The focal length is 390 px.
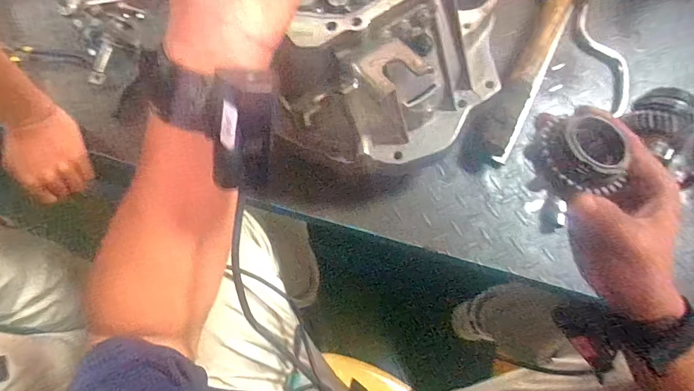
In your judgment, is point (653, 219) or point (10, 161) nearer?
point (653, 219)

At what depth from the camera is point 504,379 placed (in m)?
0.486

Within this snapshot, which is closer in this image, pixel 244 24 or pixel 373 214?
pixel 244 24

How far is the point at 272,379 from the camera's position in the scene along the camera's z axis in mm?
473

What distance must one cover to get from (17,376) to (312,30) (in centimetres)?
59.5

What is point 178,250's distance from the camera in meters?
0.273

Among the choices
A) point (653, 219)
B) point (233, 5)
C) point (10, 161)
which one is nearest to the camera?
point (233, 5)

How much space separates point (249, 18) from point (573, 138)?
22.2 centimetres

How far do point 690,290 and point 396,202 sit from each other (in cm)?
37.1

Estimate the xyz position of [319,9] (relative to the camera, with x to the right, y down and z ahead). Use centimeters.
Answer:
(-2.5, -16.8, 35.6)

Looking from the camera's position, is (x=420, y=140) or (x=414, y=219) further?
(x=414, y=219)

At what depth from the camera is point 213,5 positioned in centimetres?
21.0

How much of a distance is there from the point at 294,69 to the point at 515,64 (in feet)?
1.138

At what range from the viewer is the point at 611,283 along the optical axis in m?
0.329

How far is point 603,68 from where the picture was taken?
53.7cm

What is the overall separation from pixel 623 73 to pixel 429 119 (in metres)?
0.296

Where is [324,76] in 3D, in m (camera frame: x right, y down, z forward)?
(-0.019, -0.101, 0.332)

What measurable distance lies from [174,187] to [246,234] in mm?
259

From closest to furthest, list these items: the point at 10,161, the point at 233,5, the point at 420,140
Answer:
1. the point at 233,5
2. the point at 420,140
3. the point at 10,161

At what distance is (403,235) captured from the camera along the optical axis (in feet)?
1.640

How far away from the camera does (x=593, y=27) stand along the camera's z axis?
23.82 inches

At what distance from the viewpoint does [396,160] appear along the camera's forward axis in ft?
1.468

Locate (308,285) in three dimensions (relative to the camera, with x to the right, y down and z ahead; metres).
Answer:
(-0.083, 0.193, 0.847)
